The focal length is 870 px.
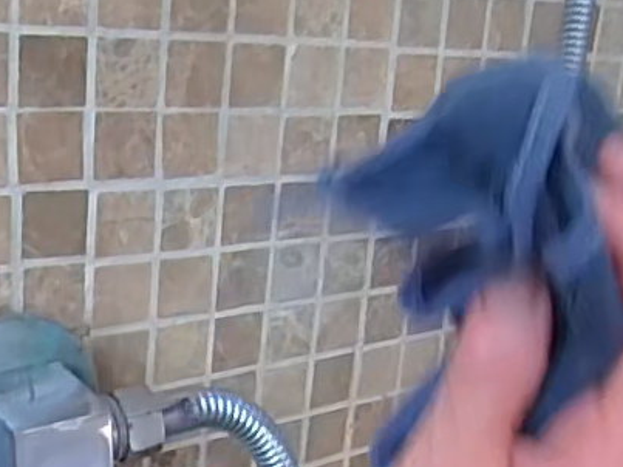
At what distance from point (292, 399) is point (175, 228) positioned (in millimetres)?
110

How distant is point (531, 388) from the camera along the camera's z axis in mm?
229

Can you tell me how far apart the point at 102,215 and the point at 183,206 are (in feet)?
0.112

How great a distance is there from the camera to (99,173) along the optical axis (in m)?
0.305

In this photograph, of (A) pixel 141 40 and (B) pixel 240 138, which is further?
(B) pixel 240 138

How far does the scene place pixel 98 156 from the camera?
30.3 cm

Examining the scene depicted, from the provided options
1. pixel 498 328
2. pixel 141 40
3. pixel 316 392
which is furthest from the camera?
pixel 316 392

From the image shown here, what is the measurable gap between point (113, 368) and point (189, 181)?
78 millimetres

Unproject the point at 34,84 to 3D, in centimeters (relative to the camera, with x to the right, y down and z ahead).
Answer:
(-9.3, -5.0, 28.2)

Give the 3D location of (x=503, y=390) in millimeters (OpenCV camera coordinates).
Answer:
(48, 40, 227)

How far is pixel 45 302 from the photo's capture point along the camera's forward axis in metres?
0.305

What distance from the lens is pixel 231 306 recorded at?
360 millimetres

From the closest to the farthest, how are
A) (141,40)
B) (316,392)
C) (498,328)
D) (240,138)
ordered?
(498,328)
(141,40)
(240,138)
(316,392)

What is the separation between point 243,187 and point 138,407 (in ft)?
0.355

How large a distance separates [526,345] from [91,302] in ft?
0.534

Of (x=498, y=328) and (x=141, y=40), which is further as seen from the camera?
(x=141, y=40)

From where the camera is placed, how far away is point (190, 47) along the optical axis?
1.033 ft

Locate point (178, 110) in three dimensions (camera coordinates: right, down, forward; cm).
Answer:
(-5.0, -4.6, 31.9)

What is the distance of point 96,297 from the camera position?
318 mm

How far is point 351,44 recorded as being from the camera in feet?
1.183

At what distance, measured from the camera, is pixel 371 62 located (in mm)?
370

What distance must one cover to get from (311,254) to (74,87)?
0.132 meters
